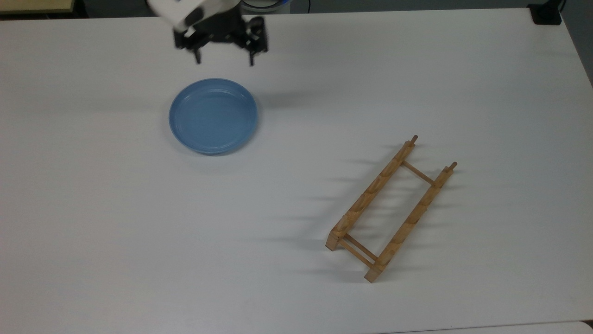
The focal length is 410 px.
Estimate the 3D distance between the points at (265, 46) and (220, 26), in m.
0.102
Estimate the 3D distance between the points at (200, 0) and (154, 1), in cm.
6.1
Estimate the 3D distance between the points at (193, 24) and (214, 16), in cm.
7.1
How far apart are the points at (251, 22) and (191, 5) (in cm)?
13.6
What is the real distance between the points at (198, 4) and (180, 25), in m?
0.036
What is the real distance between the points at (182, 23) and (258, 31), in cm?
14.2
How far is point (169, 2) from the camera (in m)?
0.530
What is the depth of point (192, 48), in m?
0.685
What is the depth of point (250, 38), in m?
0.692
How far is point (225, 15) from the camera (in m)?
0.584
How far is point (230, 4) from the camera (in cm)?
56.1
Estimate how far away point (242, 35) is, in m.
0.679
